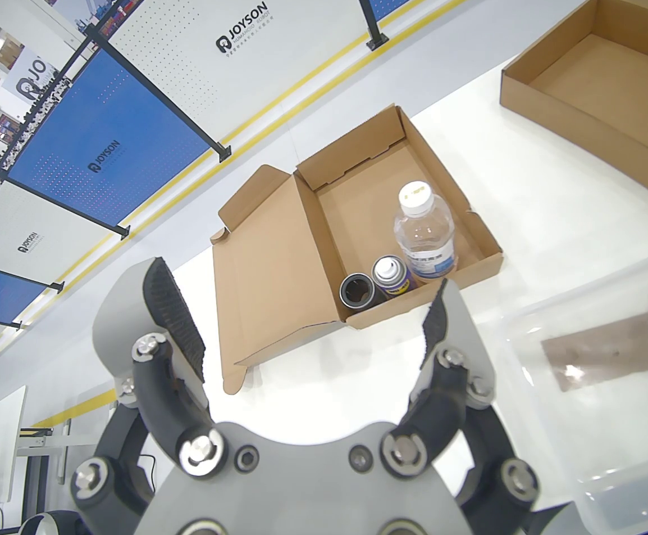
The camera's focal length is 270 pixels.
> What depth does the camera see the spot at column 230, row 89 at?
2.0 meters
> Distance from camera: which is greater, the spot at column 255, row 347 or the spot at column 352, row 77?
The spot at column 352, row 77
> Give me the depth of the spot at column 203, row 80.
1.9 meters
